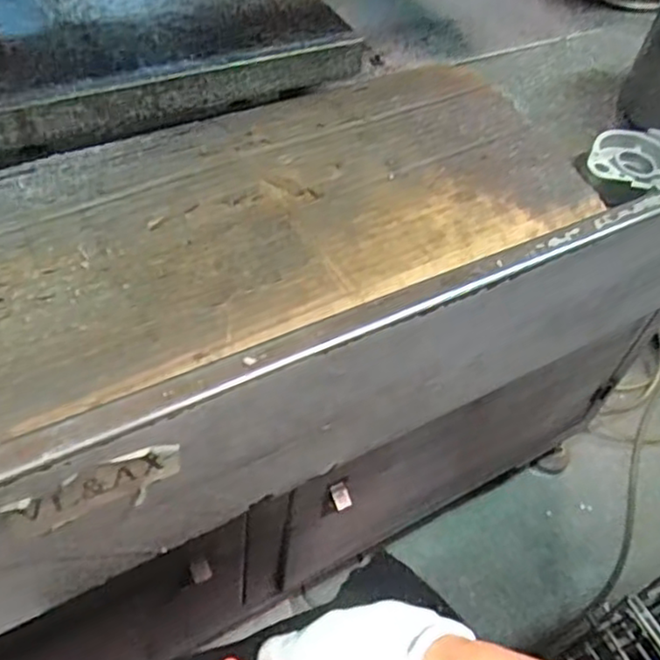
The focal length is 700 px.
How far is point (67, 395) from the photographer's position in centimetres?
32.7

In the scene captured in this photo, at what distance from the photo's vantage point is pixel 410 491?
0.909m

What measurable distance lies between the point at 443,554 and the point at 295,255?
3.053 feet

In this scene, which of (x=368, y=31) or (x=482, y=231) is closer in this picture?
(x=482, y=231)

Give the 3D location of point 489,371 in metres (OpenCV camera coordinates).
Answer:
(0.108, 0.027, 0.469)

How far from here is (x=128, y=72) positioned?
440 millimetres

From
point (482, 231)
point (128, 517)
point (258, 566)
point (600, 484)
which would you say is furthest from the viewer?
point (600, 484)

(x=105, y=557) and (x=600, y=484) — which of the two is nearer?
(x=105, y=557)

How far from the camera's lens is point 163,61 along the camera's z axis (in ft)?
1.479

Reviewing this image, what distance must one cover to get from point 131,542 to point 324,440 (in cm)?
12.0

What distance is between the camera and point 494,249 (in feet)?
1.378

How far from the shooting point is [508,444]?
101.1cm

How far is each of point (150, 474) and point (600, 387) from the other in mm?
876

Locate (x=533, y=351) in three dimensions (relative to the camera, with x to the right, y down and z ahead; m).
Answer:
(0.144, 0.015, 0.491)

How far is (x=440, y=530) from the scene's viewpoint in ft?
3.954

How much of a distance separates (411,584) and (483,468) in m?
0.423

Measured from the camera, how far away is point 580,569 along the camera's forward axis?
1.189 m

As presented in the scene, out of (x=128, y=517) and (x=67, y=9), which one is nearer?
(x=128, y=517)

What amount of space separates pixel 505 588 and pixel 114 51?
1036mm

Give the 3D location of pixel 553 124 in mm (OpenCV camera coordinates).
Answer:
(174, -160, 532)

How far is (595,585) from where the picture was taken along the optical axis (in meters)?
1.164

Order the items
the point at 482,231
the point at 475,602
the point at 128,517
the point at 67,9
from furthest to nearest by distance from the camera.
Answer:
the point at 475,602 > the point at 67,9 > the point at 482,231 > the point at 128,517

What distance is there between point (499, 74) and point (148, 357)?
1.318ft
